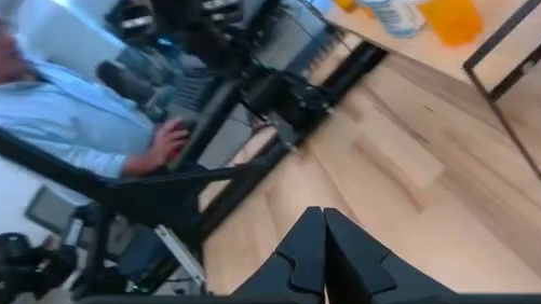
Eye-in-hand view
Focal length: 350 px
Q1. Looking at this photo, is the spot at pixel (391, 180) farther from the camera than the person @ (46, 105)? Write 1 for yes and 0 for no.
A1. 0

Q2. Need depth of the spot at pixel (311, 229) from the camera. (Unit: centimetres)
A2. 8.7 cm

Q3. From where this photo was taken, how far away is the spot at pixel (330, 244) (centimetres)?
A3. 8.4 cm

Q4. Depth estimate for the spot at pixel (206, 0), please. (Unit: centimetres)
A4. 49.7 cm

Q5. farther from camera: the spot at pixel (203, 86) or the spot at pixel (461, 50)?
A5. the spot at pixel (203, 86)

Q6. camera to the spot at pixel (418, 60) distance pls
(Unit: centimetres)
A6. 35.7 cm

